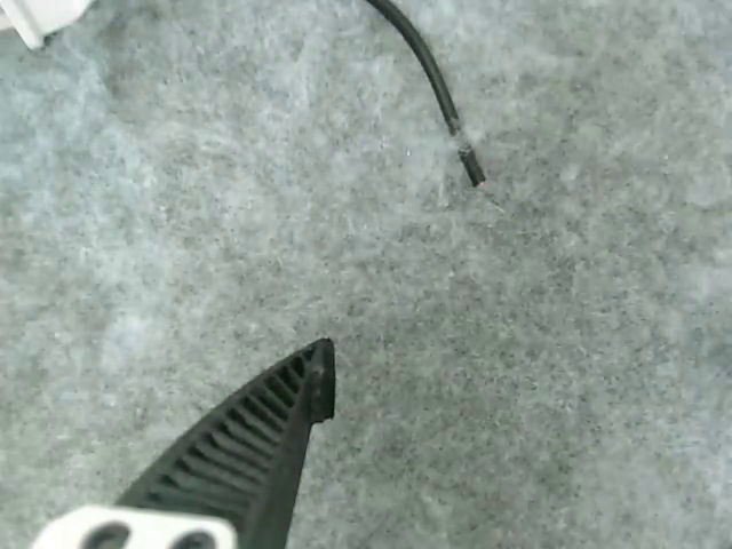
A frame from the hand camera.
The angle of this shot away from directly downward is 7 deg.
